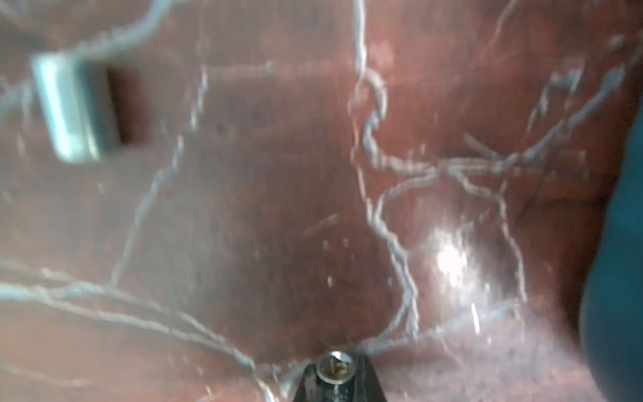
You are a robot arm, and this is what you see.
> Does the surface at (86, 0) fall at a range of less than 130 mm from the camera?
Yes
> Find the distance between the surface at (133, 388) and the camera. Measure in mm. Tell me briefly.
105 mm.
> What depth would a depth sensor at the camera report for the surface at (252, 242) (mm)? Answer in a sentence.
Its depth is about 85 mm.
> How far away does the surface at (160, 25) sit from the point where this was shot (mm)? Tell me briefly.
Depth: 71 mm.
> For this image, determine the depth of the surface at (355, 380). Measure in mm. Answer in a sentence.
The depth is 84 mm.
